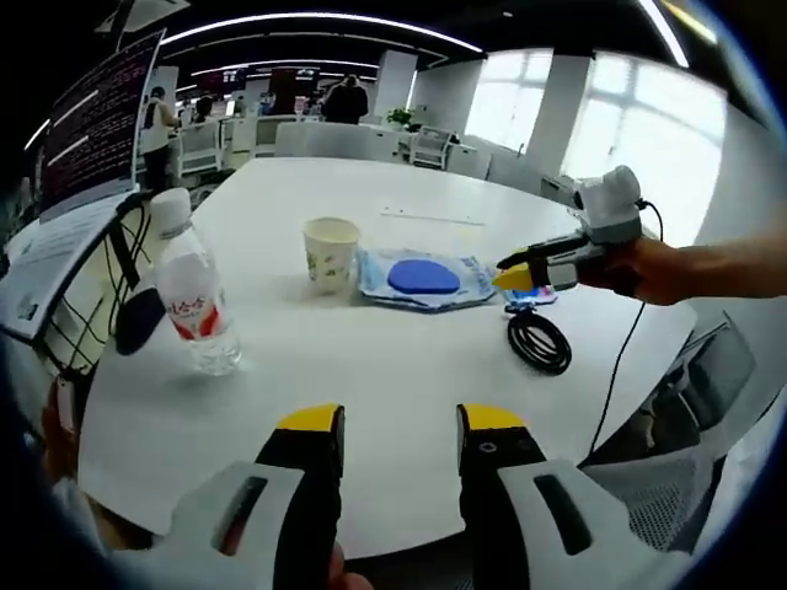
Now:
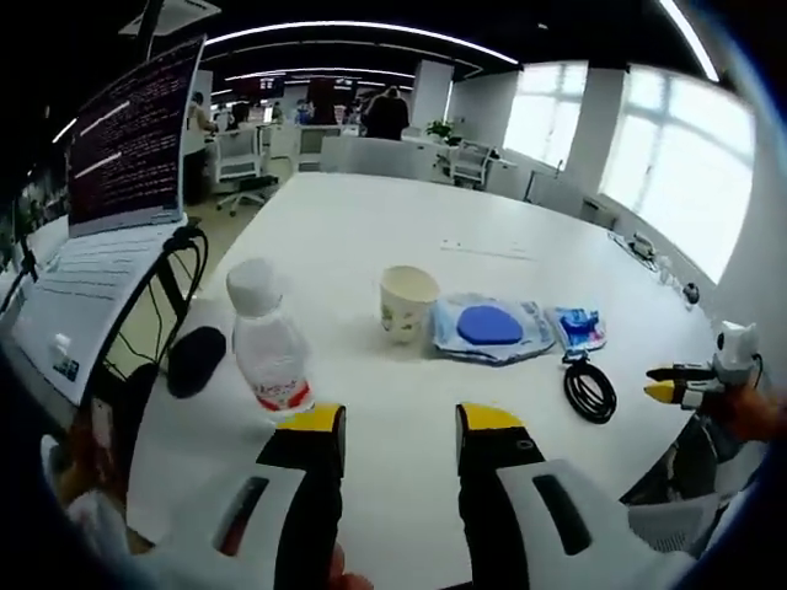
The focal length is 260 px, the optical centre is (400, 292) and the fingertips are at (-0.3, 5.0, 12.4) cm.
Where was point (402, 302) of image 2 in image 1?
[322, 246]
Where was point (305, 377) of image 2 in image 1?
[213, 300]
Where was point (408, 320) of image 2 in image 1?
[331, 264]
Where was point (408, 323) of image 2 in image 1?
[331, 269]
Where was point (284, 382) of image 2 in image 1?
[191, 300]
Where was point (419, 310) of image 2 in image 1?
[341, 254]
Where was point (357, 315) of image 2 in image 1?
[288, 271]
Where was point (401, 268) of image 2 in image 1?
[327, 219]
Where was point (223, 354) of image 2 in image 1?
[163, 313]
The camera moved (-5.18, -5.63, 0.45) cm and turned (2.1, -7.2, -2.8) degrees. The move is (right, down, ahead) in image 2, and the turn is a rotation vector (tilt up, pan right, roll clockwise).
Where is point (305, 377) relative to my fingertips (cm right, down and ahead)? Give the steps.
Same point in image 1: (213, 300)
Lens distortion: too large to triangulate
Depth by eye ≈ 16.8 cm
Right of the camera ≈ -6.7 cm
Down from the camera ≈ 6.0 cm
From the fingertips = (right, down, depth) - fingertips = (-6.7, 6.0, 16.8) - (-0.3, 5.0, 12.4) = (-6.4, 1.0, 4.4) cm
If I closed now, would that point be between the fingertips? no
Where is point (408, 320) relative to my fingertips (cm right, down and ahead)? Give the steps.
Same point in image 1: (331, 264)
Lens distortion: small
With the camera's turn undone = (331, 264) rotated by (-2.1, 7.2, 2.8) degrees = (366, 272)
Shift in y = 272 - 320 = -48 px
Pixels from centre = 272 - 292 = -20 px
Depth = (focal length × move down - pixels from centre × move ahead) / shift = (260 × (-5.63) - (-20) × 0.45) / (-48) = (-1463.8 - (-9)) / (-48) = -1454.8 / (-48) = 30.3 cm
Right of the camera = (x - centre x) × depth / focal length = (408 - 400) × 30.3 / 260 = 0.9 cm
Down from the camera = (y - centre y) × depth / focal length = (320 - 292) × 30.3 / 260 = 3.3 cm
From the fingertips = (right, down, depth) - fingertips = (0.9, 3.3, 30.3) - (-0.3, 5.0, 12.4) = (1.2, -1.7, 17.9) cm
If I closed now, would that point be between the fingertips? no
